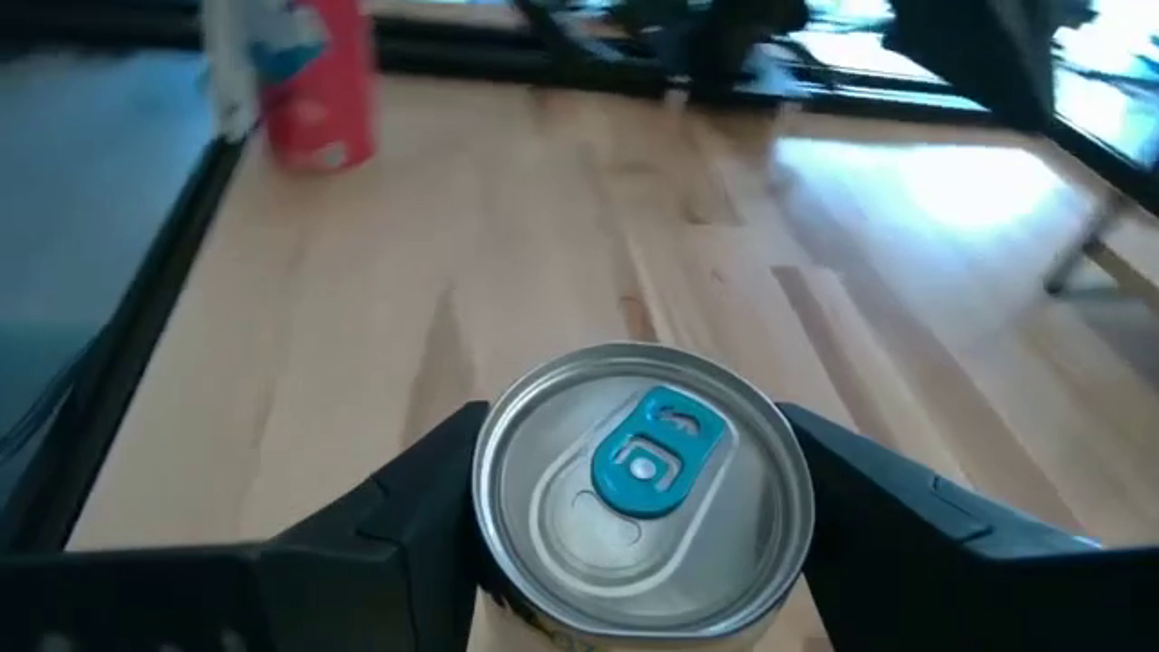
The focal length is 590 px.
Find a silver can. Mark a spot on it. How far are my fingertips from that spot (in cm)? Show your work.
Where the fingertips would meet: at (648, 428), depth: about 10.9 cm
Silver can: at (641, 488), depth: about 8.4 cm
Forward = object depth - fingertip depth = 8.4 - 10.9 = -2.5 cm
Right of the fingertips: about -0.3 cm
Down from the fingertips: about 0.4 cm
Distance = sqrt(forward^2 + right^2 + down^2) = sqrt((-2.5)^2 + (-0.3)^2 + 0.4^2) = 2.5 cm
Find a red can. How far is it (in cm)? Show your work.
Pixel: (312, 53)
Edges: (260, 87), (372, 79)
Size in pixels = sqrt((372 - 260)^2 + (87 - 79)^2) = 112 px
Physical size: about 5.8 cm
Depth = focal length * physical size / size in pixels = 590 * 5.8 / 112 = 30.6 cm
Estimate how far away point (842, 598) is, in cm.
7.9
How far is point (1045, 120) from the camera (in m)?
0.23
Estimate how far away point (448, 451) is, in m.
0.08
